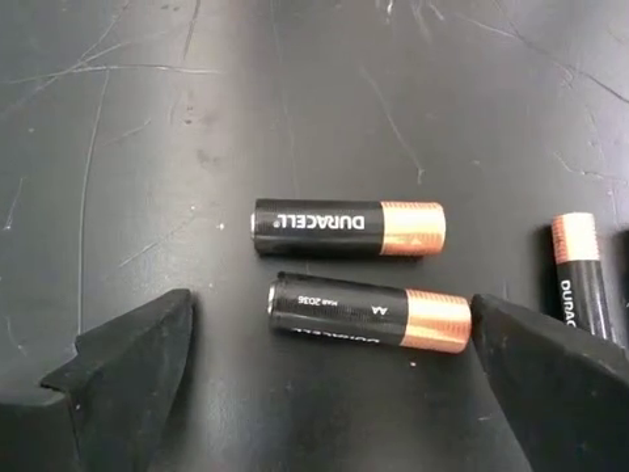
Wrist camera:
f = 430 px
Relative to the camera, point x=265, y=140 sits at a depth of 5.2 in.
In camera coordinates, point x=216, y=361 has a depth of 4.5 in.
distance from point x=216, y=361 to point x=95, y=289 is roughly 1.6 in
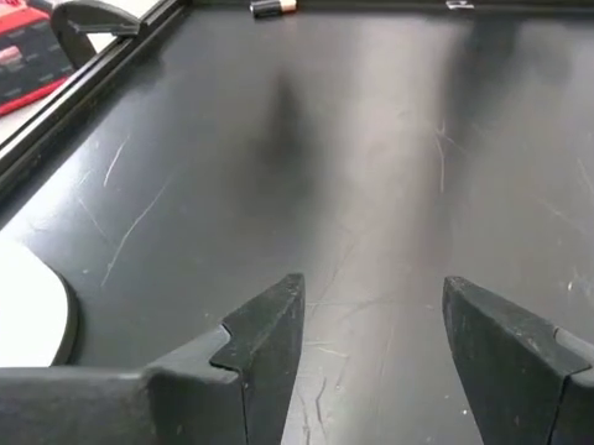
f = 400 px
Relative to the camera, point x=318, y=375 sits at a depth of 7.9 in.
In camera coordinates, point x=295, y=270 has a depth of 9.6 in.
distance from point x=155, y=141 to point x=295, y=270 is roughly 7.5 in
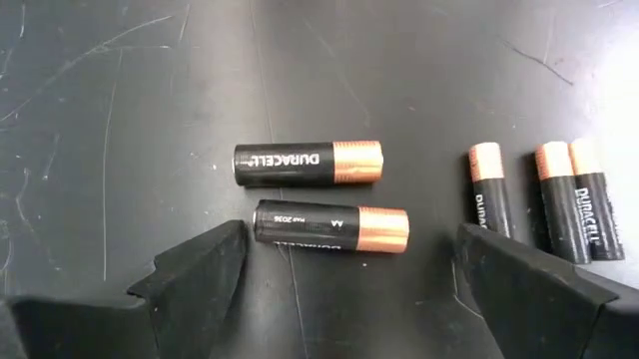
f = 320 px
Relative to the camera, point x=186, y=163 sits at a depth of 4.8 in.
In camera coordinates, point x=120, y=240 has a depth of 4.5 in.
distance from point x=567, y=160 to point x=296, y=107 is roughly 4.2 in
